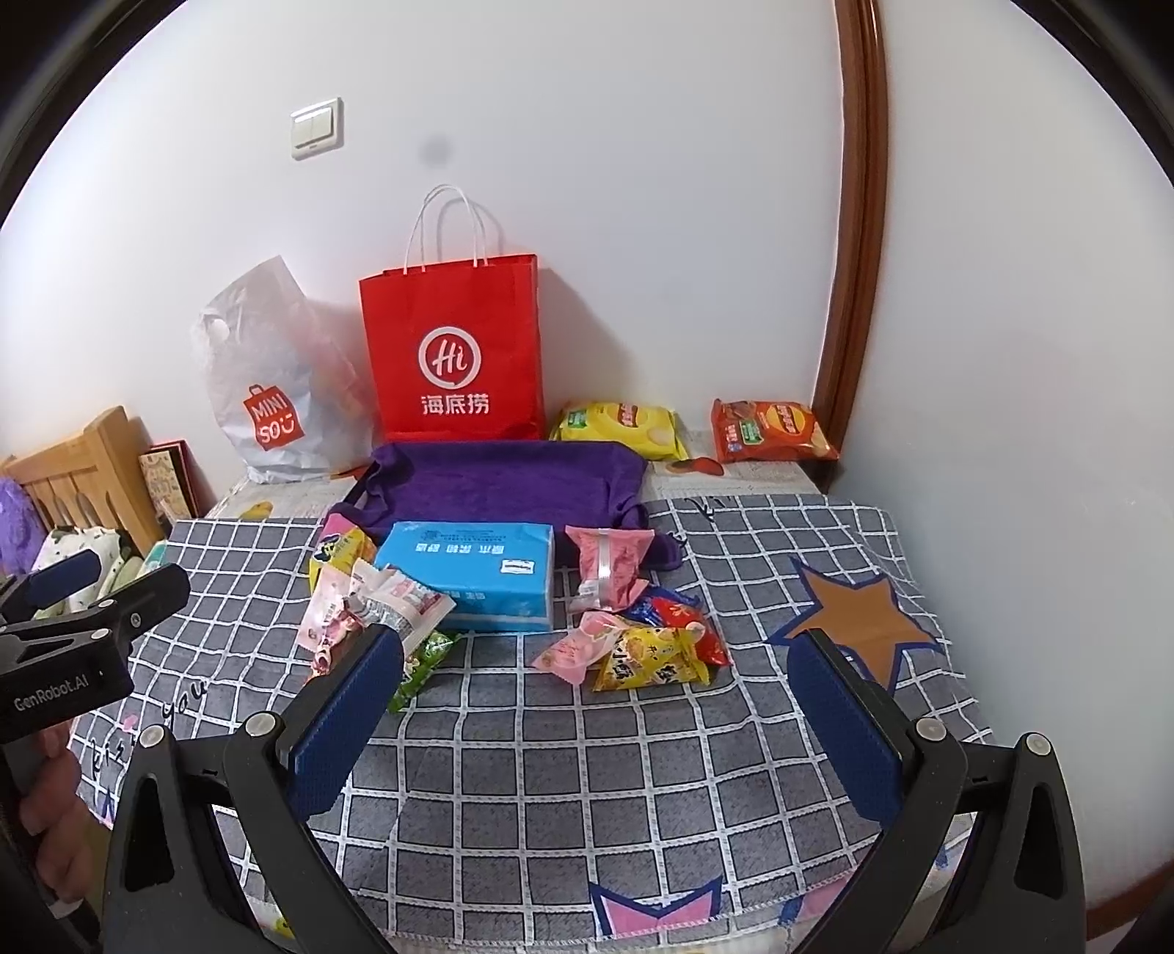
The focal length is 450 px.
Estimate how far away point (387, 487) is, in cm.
54.5
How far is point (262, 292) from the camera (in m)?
0.41
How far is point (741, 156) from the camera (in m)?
0.48
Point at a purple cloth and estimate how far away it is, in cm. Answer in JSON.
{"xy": [560, 485], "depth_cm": 56.1}
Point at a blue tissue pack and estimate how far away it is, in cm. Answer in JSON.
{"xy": [495, 568], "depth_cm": 35.3}
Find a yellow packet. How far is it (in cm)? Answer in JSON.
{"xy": [646, 428], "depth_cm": 63.2}
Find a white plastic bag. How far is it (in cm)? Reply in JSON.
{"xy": [291, 409], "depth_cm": 51.0}
